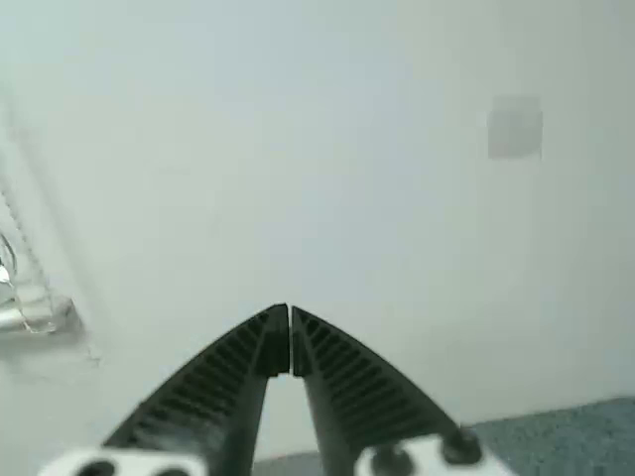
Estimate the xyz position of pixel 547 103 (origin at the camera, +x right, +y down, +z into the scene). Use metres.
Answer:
(0.250, -0.146, 0.486)

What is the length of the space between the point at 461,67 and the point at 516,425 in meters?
0.445

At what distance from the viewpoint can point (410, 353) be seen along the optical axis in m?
0.567

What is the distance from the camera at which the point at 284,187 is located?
20.20 inches

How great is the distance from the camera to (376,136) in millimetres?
500

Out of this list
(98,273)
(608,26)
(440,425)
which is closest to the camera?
(440,425)

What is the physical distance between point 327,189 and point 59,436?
1.579ft

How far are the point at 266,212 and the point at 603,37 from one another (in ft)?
1.317

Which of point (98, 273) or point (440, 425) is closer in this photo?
point (440, 425)

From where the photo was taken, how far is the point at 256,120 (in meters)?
0.492

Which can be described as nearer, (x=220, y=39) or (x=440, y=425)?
(x=440, y=425)

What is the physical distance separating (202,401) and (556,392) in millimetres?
609

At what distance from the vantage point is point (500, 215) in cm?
51.7

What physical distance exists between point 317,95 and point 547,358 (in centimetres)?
42.6

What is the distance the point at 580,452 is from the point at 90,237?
2.035 feet

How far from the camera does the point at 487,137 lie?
1.637 ft

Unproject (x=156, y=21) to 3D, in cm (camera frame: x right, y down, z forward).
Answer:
(-16.3, -22.3, 46.1)

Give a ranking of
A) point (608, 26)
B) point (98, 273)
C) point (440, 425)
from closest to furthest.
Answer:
point (440, 425) → point (608, 26) → point (98, 273)

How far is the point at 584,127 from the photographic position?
487 mm

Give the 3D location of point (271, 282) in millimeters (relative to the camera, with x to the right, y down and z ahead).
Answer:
(-54, 53, 545)

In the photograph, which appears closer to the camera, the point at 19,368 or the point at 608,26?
the point at 608,26

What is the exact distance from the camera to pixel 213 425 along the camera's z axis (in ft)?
0.281

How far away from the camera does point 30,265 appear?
1.717ft
